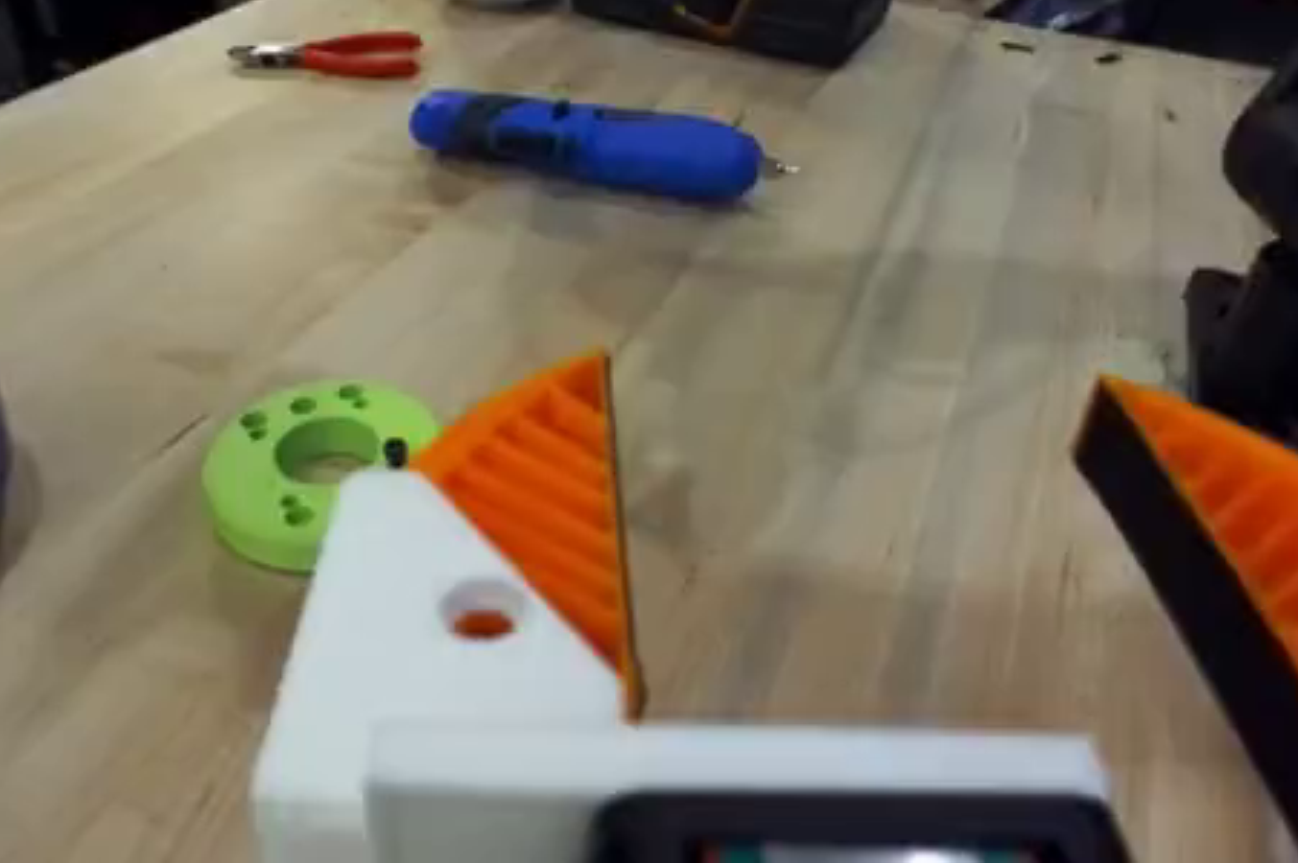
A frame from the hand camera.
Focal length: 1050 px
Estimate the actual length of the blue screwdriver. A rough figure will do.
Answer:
Approximately 0.23m.
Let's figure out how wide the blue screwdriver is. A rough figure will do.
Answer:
0.04m
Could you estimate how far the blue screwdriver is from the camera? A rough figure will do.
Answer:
I'd say 0.58m.
